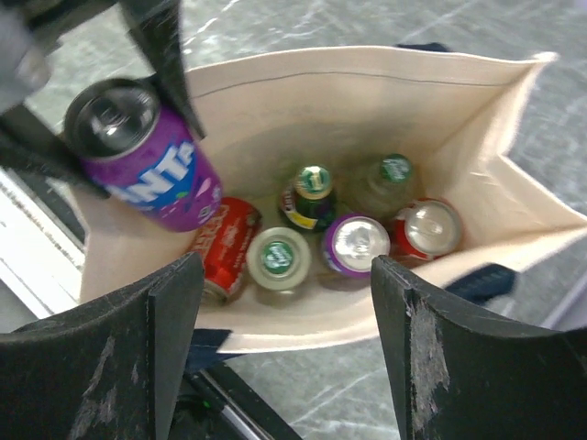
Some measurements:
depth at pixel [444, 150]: 36.1 cm
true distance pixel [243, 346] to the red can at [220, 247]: 17.1 cm
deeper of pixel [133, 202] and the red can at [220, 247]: The red can at [220, 247]
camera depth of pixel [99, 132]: 19.4 cm
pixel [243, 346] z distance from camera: 21.4 cm
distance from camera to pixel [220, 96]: 27.1 cm
